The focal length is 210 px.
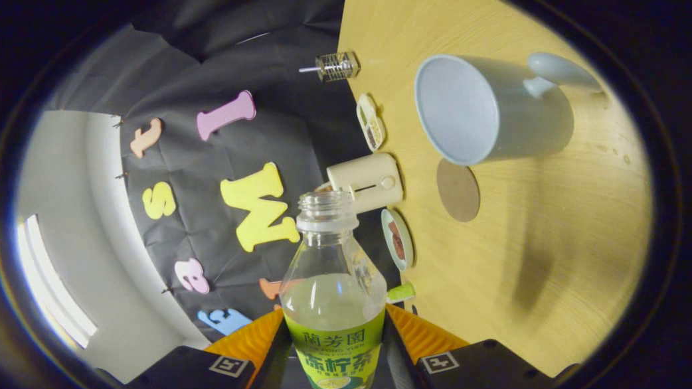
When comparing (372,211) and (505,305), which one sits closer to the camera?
(505,305)

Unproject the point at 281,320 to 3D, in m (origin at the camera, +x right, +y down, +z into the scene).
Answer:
(-0.037, 0.084, 0.100)

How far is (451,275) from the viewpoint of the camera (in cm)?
34.8

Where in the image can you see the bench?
(544, 252)

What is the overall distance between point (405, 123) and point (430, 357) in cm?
41.2

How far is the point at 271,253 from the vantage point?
32.58 inches

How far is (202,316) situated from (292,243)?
36.65 inches

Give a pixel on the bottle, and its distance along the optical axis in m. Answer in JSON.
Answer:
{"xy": [335, 299], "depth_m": 0.088}

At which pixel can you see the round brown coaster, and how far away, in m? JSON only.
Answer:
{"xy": [458, 190], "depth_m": 0.278}

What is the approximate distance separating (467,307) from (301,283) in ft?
1.160

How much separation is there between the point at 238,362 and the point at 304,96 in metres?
0.860

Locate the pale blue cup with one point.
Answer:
(484, 109)

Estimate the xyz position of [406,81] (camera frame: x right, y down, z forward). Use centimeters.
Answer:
(10.3, -22.3, 30.3)

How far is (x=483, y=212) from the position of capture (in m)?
0.235

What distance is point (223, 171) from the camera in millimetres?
792

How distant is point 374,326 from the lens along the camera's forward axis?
9.1 centimetres

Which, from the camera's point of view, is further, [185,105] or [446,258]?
[185,105]

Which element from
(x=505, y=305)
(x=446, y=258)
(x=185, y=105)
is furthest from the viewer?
(x=185, y=105)

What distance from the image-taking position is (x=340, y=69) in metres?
0.480

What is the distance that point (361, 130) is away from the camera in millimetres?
745

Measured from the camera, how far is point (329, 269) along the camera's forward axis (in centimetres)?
9.6
